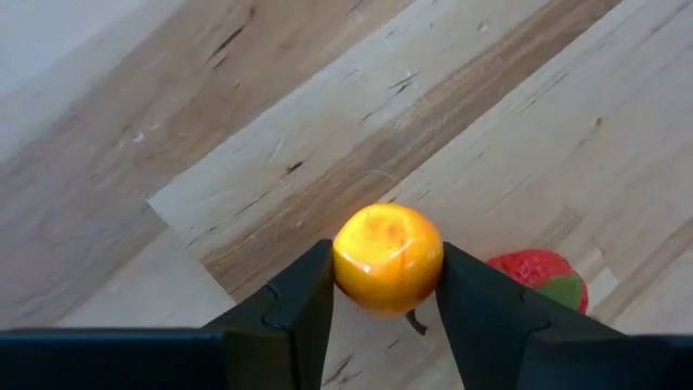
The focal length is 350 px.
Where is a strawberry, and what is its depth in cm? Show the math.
Position in the image: (538, 278)
Opposite edges: (510, 253), (589, 294)
Apparent span = sqrt((589 - 510)^2 + (294 - 253)^2) = 89 px
Physical span ≈ 2.7 cm
Distance from the camera = focal length * physical span / apparent span = 350 * 2.7 / 89 = 10.6 cm
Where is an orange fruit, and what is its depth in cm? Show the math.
Position in the image: (388, 258)
Opposite edges: (353, 299), (423, 215)
Apparent span = sqrt((423 - 353)^2 + (299 - 215)^2) = 109 px
Physical span ≈ 2.9 cm
Distance from the camera = focal length * physical span / apparent span = 350 * 2.9 / 109 = 9.3 cm
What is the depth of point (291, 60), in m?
0.106
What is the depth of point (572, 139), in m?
0.128
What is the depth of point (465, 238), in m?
0.122
